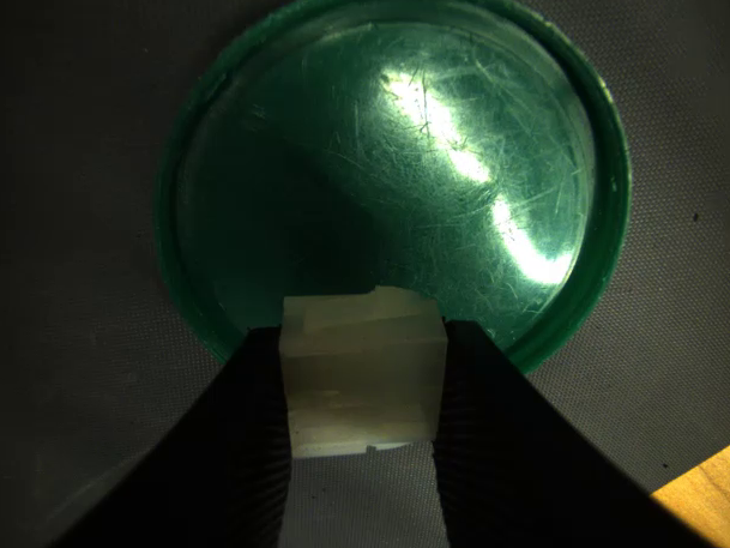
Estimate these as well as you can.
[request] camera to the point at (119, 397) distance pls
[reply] Around 6.9 inches.
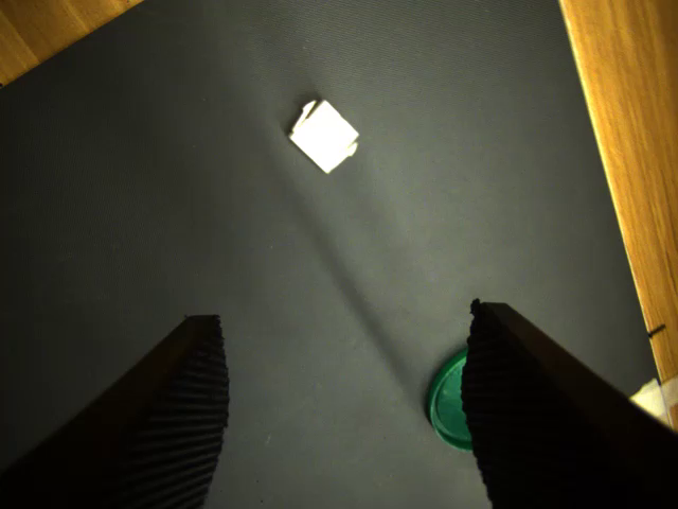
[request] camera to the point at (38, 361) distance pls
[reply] Around 12.0 inches.
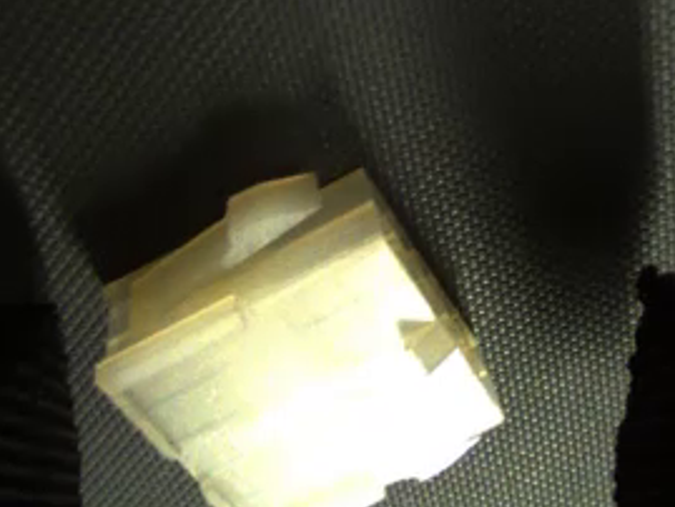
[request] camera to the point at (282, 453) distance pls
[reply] Around 5.2 inches.
